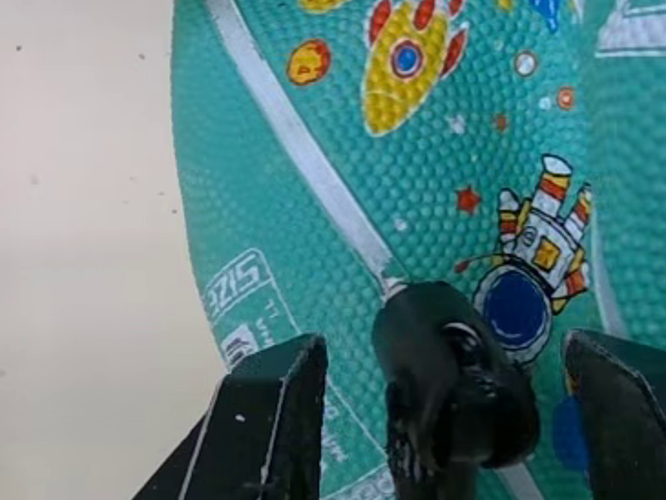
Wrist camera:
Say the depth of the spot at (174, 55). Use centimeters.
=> 15.6
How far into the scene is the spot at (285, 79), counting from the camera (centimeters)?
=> 13.6
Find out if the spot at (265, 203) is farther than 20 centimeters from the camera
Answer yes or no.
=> No.
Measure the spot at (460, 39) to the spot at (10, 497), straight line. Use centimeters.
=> 16.9
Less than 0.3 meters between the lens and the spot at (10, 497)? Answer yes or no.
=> Yes.
